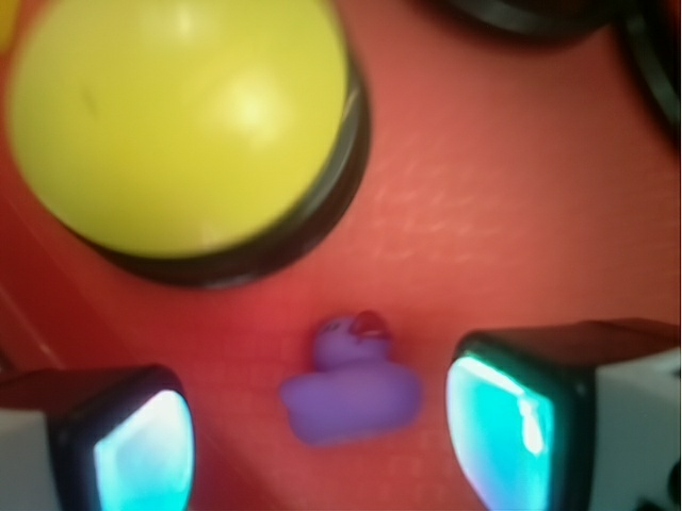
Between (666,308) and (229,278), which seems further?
(666,308)

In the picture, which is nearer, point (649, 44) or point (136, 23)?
point (136, 23)

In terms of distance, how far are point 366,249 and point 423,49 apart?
0.218 feet

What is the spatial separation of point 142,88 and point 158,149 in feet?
0.040

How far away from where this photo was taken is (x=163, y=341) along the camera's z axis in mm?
97

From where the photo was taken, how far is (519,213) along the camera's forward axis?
10.9 cm

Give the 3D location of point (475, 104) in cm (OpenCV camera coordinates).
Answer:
(4.8, -4.9, 10.9)

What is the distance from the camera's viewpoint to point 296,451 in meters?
0.100

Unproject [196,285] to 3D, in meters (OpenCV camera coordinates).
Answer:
(-0.034, 0.007, 0.095)

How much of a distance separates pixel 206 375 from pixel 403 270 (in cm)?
6.4

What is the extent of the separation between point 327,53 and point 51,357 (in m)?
0.103

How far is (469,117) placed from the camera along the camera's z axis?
4.26 inches

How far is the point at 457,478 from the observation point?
104 millimetres

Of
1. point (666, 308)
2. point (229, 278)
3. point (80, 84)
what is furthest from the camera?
point (666, 308)

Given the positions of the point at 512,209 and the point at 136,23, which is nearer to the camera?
the point at 136,23

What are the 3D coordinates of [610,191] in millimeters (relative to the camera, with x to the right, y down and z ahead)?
(98, -24, 113)

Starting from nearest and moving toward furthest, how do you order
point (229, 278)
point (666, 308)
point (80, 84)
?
point (80, 84), point (229, 278), point (666, 308)

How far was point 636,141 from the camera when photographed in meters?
0.114

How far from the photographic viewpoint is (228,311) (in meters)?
0.099

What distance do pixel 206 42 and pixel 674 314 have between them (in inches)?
6.72

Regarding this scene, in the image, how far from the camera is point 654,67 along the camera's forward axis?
96 millimetres

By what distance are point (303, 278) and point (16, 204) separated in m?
0.085

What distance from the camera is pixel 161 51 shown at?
0.218 feet
